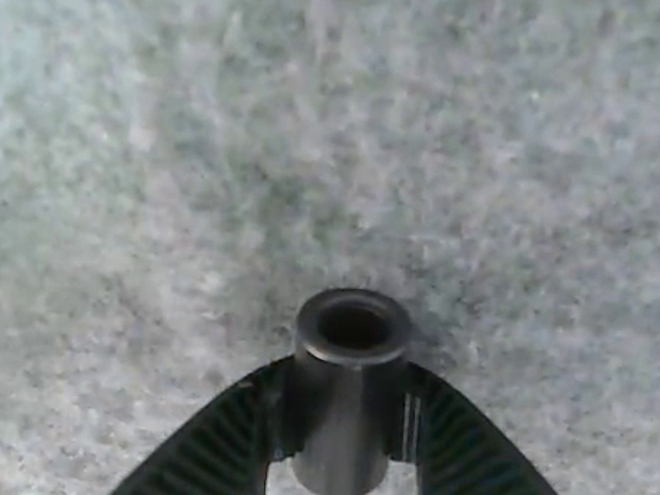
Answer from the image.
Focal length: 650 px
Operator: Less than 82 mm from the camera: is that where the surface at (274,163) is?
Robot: No.
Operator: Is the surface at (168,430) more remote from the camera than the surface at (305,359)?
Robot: Yes.
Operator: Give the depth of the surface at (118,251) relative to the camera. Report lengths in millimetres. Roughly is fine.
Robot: 121 mm.
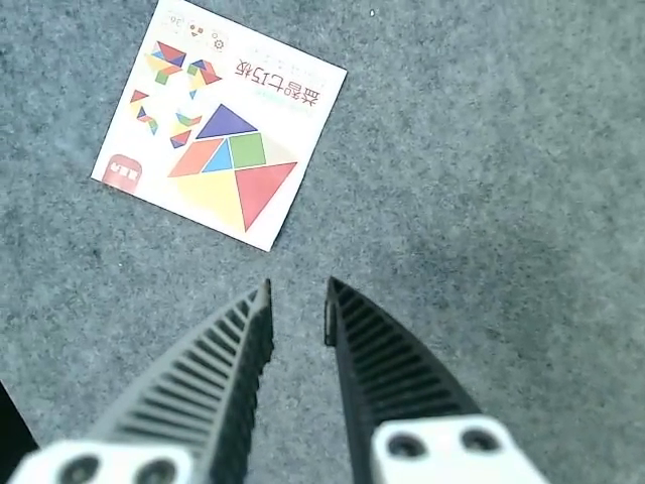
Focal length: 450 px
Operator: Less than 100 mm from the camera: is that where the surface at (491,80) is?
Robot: No.
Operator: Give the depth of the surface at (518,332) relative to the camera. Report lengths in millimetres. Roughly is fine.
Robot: 230 mm.
